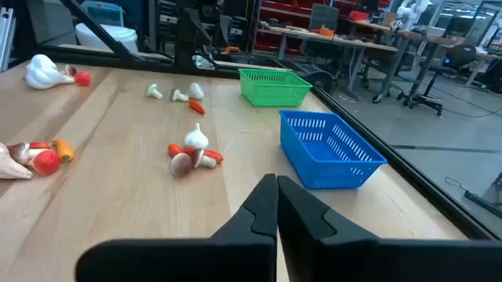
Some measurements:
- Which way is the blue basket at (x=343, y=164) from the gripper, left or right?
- right
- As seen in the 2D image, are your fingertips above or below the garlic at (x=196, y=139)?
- below
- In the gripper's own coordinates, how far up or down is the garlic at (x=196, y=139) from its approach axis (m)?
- down 0.076 meters
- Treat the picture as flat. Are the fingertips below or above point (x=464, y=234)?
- above
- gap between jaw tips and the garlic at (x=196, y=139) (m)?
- ~0.290 meters
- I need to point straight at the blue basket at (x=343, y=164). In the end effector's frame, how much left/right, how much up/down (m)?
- right 0.107 meters and down 0.084 meters
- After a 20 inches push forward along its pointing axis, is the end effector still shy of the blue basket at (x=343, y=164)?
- no
